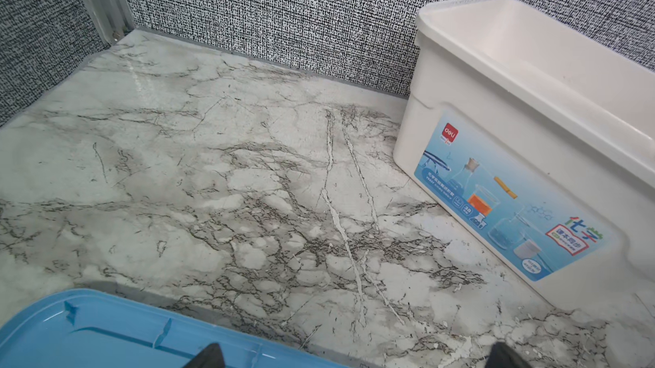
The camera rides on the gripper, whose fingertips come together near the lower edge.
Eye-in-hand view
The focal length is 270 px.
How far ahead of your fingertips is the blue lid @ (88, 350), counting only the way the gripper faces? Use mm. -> around 71 millimetres
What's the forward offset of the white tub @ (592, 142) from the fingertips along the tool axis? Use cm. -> around 12.8 centimetres
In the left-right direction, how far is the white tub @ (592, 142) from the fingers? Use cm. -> right: 17.3 centimetres
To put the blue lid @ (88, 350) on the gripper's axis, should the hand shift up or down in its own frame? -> down
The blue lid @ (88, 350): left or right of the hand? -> left
